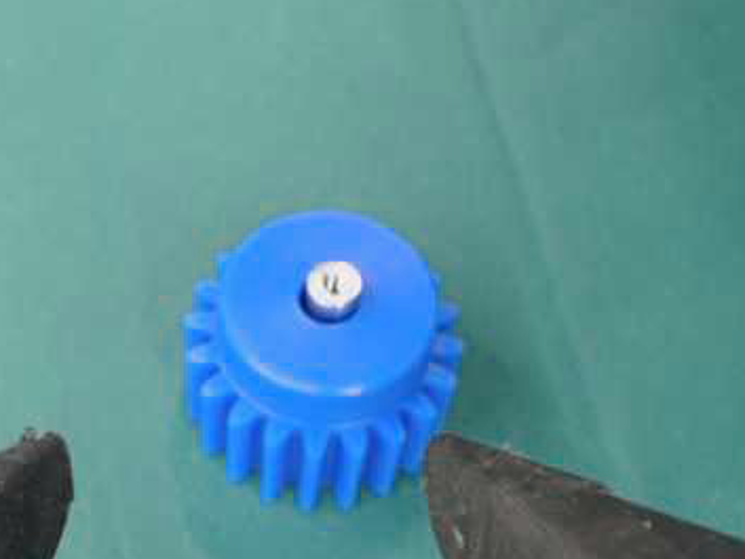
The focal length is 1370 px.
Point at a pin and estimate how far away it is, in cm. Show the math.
Pixel: (334, 283)
Opposite edges: (304, 291), (361, 291)
Span in pixels = 361 − 304 = 57 px
Real span ≈ 1.2 cm
Depth = focal length × real span / span in pixels = 1370 × 1.2 / 57 = 28.8 cm
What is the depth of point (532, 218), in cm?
37.3
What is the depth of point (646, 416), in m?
0.344
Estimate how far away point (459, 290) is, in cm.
36.1
